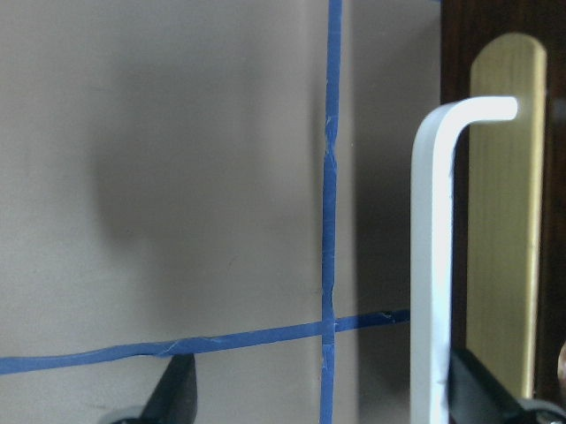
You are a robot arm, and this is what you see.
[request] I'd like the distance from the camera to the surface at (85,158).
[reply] 23.5cm.
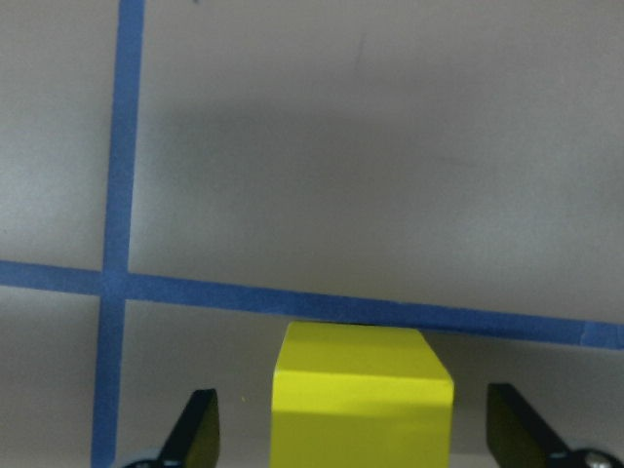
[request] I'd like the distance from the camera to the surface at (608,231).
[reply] 16.9cm.
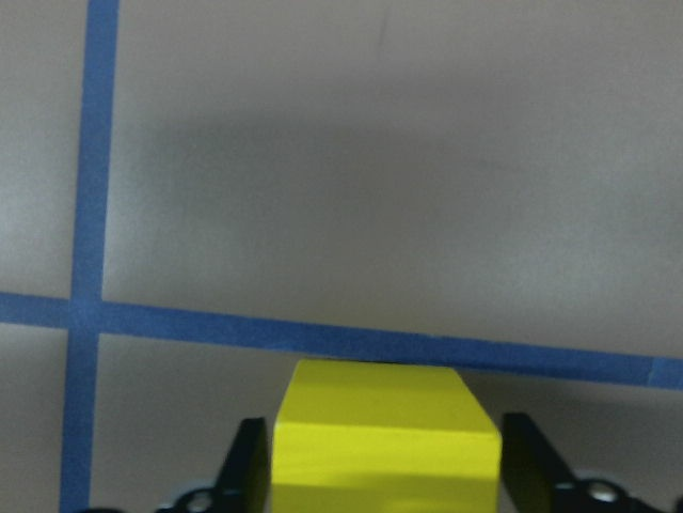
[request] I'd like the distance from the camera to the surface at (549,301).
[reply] 15.7cm.
